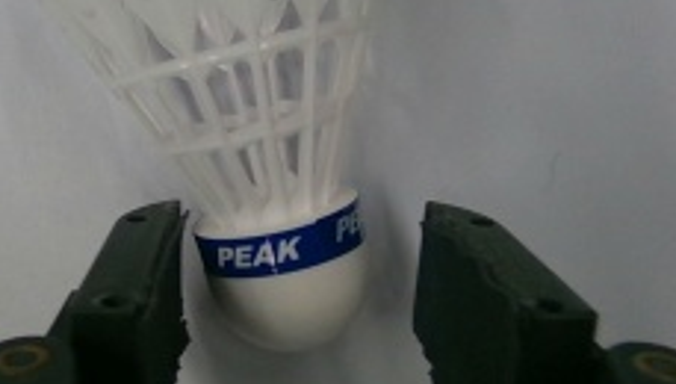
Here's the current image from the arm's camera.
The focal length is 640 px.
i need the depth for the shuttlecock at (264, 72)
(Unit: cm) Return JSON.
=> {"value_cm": 7.9}
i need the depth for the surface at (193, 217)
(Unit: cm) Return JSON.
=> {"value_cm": 9.9}
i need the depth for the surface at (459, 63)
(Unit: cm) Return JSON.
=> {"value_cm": 12.1}
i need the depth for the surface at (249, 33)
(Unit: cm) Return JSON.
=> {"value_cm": 7.7}
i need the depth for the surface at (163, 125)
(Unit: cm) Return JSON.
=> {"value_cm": 8.1}
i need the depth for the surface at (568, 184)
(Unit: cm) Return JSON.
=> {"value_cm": 12.1}
